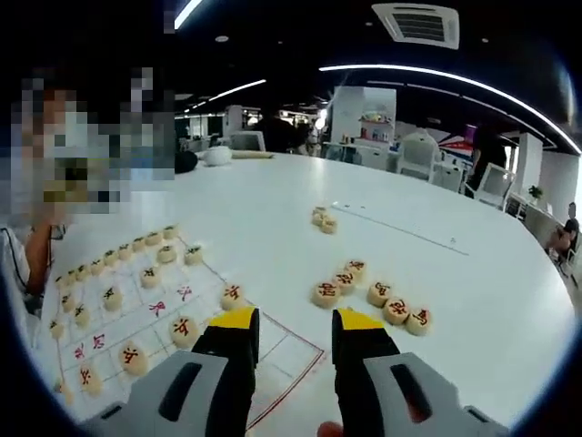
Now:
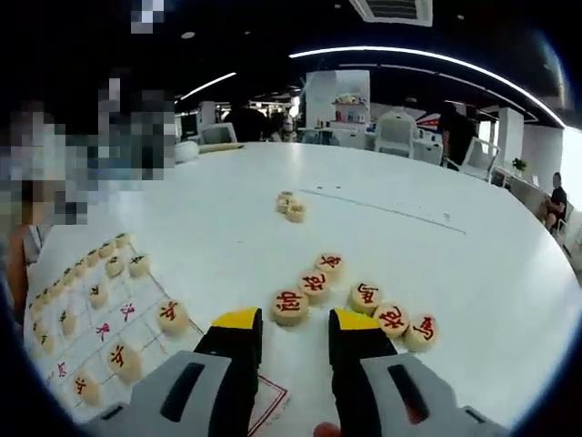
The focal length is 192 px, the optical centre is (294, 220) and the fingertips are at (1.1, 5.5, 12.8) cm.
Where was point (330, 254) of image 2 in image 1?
[357, 260]
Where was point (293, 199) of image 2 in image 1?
[326, 215]
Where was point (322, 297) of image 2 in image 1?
[349, 290]
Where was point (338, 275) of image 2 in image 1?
[362, 275]
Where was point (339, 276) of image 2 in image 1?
[362, 276]
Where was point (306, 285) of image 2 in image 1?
[339, 279]
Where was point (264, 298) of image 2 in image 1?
[306, 287]
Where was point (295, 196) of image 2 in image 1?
[327, 211]
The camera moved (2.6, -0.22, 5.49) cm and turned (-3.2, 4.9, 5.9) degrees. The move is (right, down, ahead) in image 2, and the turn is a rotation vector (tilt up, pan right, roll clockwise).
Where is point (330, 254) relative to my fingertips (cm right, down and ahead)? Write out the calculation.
Match in image 1: (357, 260)
Lens distortion: too large to triangulate
Depth by eye: about 16.5 cm
Right of the camera = (x - centre x) * depth / focal length = (330 - 294) * 16.5 / 192 = 3.1 cm
Down from the camera = (y - centre y) * depth / focal length = (254 - 220) * 16.5 / 192 = 2.9 cm
Offset = (right, down, depth) - fingertips = (3.1, 2.9, 16.5) - (1.1, 5.5, 12.8) = (2.0, -2.6, 3.7) cm
Would the fingertips close on that exact spot? no
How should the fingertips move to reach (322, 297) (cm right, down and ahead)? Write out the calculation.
Match in image 1: (349, 290)
Lens distortion: small
Without the rotation = (349, 290) rotated by (3.2, -4.9, -5.9) degrees = (337, 272)
Disparity in y = 272 - 297 = -25 px
Pixels from centre = 272 - 220 = 52 px
Depth = (focal length * move down - pixels from centre * move ahead) / disparity = (192 * (-0.22) - 52 * 5.49) / (-25) = (-42.24 - 285.48) / (-25) = -327.72 / (-25) = 13.1 cm
Right of the camera: about 2.0 cm
Down from the camera: about 5.7 cm
Offset = (right, down, depth) - fingertips = (2.0, 5.7, 13.1) - (1.1, 5.5, 12.8) = (0.9, 0.2, 0.3) cm
Would the fingertips close on that exact spot? yes
